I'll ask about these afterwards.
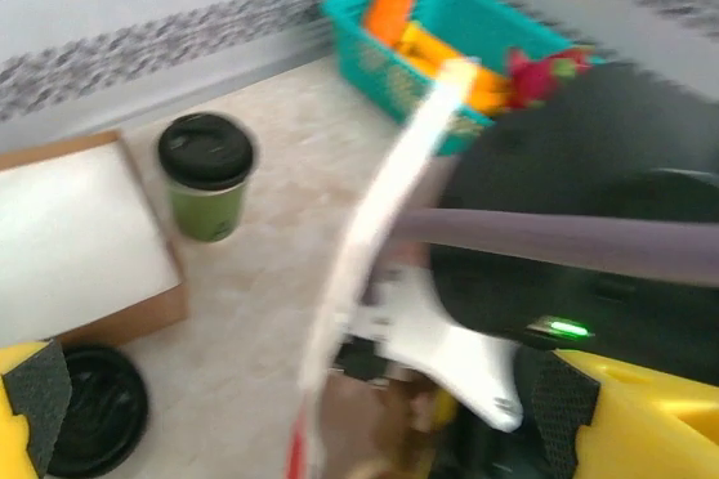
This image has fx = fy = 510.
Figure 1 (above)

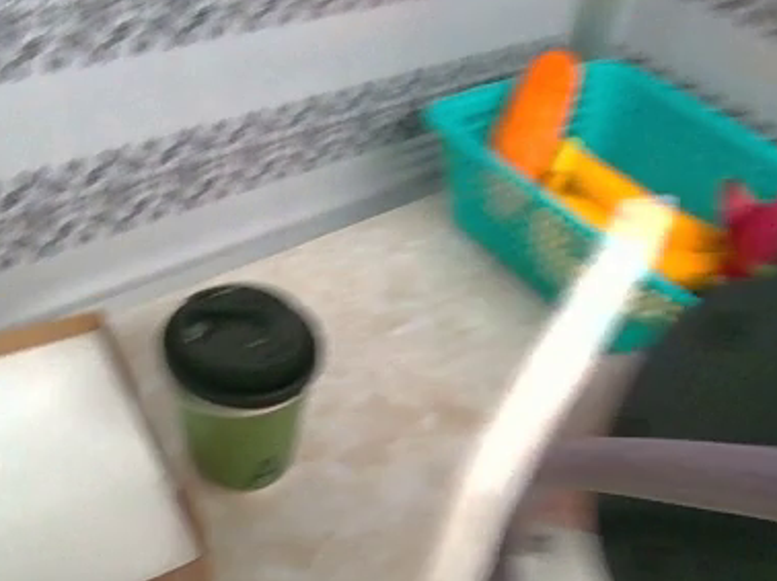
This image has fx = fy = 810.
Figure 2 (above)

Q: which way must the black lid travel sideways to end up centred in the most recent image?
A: right
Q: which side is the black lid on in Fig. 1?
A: left
